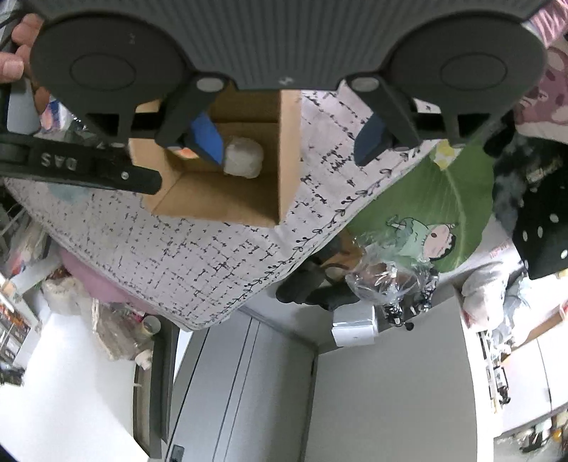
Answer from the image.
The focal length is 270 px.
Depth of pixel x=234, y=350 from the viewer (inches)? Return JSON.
{"answer_in": 47.8}
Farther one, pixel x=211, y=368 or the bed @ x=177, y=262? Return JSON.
{"answer": "pixel x=211, y=368"}
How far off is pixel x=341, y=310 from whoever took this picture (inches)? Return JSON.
{"answer_in": 45.8}
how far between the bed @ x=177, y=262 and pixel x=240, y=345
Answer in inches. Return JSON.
{"answer_in": 37.8}
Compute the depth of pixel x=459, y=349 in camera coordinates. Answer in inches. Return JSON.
{"answer_in": 32.5}
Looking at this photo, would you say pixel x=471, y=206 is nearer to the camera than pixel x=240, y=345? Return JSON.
{"answer": true}
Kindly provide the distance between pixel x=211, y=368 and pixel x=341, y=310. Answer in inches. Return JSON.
{"answer_in": 26.5}
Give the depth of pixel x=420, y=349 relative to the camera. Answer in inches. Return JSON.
{"answer_in": 38.8}
